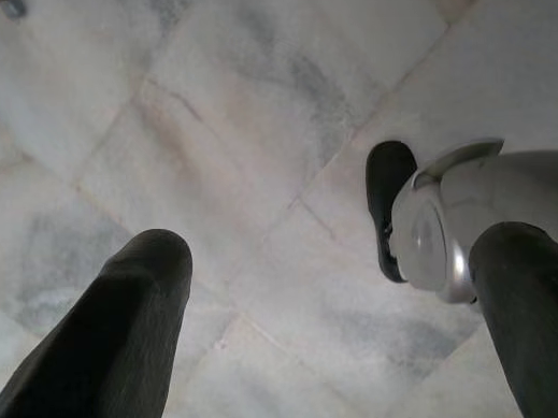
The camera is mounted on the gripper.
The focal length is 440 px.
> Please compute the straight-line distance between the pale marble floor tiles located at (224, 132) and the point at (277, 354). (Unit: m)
Around 0.323 metres, point to point.
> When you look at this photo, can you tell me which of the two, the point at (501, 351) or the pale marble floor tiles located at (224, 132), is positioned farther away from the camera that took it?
The pale marble floor tiles located at (224, 132) is deeper.
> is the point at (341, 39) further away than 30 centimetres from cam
yes
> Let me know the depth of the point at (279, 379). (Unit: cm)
The camera is 63.6 centimetres from the point at (279, 379).
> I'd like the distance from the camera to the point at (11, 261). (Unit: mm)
About 666 millimetres from the camera.
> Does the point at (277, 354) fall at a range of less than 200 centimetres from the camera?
yes
